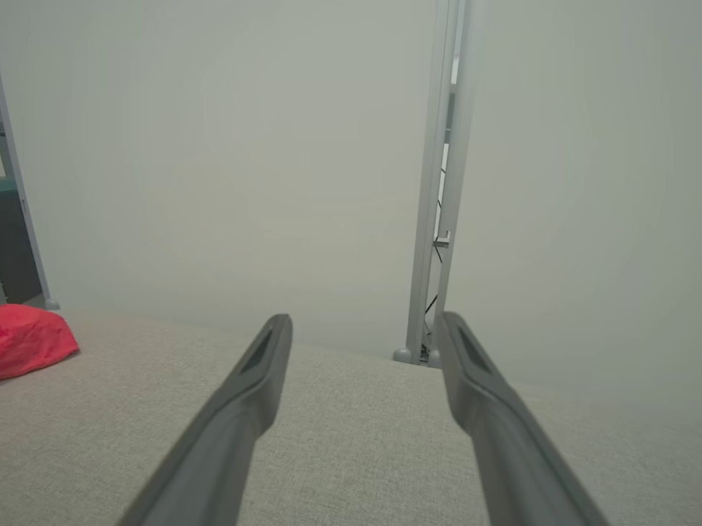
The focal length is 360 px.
The spot at column 583, row 448 is at a depth of 0.300 m.
The spot at column 42, row 345 is at a depth of 0.415 m.
The spot at column 321, row 221 is at a depth of 0.725 m.
The spot at column 36, row 58 is at a depth of 0.777 m.
The spot at column 59, row 188 is at a depth of 0.847 m.
